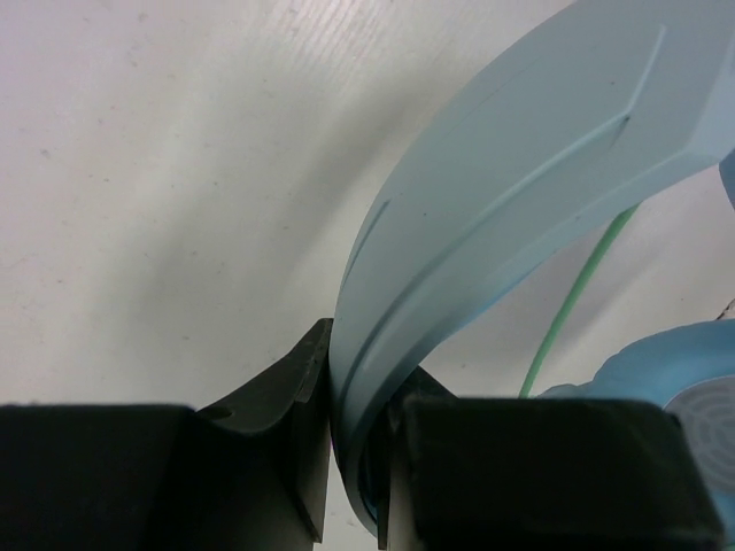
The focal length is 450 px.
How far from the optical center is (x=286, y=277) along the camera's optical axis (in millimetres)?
283

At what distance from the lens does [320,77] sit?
24.2 cm

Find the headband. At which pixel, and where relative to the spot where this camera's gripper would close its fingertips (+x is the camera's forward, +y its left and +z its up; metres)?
(517, 172), offset (-0.083, -0.028, 0.032)

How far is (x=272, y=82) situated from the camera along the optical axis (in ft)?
0.784

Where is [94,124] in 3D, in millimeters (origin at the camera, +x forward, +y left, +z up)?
(234, 142, 78)

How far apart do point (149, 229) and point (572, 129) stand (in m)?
0.248

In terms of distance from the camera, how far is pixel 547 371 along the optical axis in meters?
0.347

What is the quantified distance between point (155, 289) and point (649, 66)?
27.2cm

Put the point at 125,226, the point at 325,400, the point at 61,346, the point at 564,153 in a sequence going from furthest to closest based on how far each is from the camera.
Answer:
the point at 61,346 → the point at 125,226 → the point at 325,400 → the point at 564,153

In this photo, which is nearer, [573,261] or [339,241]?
[339,241]

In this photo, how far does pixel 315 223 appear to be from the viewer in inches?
10.73

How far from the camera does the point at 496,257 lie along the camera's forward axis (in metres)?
0.067

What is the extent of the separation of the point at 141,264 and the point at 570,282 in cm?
28.1

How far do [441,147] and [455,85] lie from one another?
0.634ft

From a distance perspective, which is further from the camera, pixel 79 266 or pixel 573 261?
pixel 573 261

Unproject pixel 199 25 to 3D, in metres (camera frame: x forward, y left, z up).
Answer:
(0.224, 0.084, 0.124)

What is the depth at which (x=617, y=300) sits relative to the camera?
33.1 centimetres

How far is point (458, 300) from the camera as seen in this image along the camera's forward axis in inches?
2.81
